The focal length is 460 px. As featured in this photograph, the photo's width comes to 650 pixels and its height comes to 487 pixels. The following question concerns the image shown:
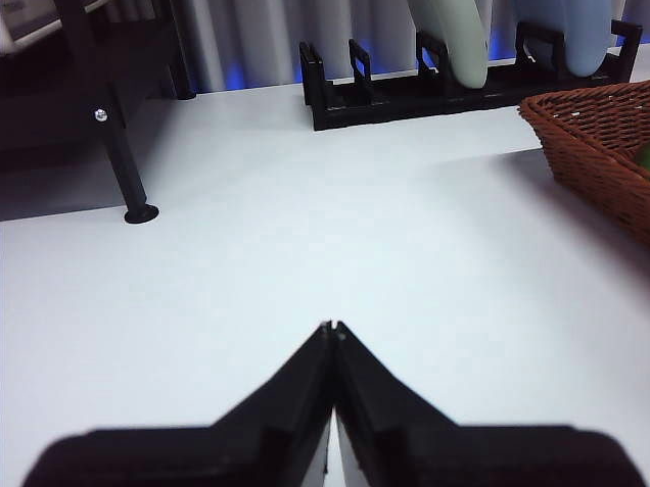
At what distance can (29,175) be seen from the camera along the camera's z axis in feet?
1.631

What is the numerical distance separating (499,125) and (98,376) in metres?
0.472

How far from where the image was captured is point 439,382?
0.788 feet

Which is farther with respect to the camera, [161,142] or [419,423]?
[161,142]

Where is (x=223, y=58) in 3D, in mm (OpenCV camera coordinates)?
(-157, -287, 724)

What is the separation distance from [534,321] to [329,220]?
176 millimetres

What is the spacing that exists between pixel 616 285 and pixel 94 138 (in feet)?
1.240

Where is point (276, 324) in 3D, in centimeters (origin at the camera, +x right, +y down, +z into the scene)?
(-3.0, 5.0, 28.5)

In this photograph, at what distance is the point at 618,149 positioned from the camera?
41.9 centimetres

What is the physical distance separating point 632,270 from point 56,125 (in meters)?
0.411

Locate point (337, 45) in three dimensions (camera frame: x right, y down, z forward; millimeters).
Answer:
(20, -312, 731)

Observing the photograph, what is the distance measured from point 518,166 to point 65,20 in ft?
1.263

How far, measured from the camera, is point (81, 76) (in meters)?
0.329

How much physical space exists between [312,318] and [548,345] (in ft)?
0.443

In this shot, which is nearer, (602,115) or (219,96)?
(602,115)

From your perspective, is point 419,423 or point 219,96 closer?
point 419,423

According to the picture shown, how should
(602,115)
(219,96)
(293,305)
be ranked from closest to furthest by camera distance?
(293,305), (602,115), (219,96)

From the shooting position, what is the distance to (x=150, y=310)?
0.303 m

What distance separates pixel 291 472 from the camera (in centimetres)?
7.3

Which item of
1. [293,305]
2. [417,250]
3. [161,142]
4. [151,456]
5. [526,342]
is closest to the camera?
[151,456]

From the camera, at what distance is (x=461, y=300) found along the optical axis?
0.952 ft

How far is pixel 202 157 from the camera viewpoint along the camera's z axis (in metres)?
0.512

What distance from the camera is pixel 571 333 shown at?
26.1cm
